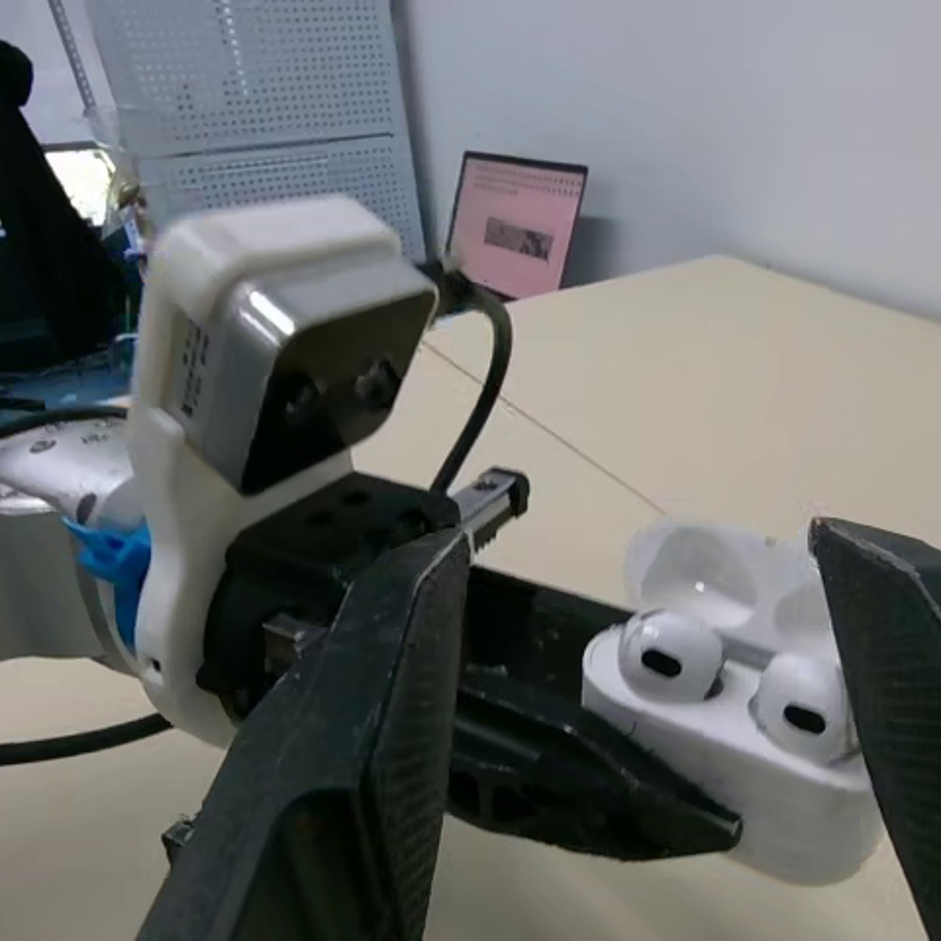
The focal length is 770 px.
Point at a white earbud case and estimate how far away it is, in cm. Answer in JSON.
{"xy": [794, 794], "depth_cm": 10.8}
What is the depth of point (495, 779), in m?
0.12
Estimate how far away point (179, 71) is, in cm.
116.2
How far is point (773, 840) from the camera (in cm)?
11.2
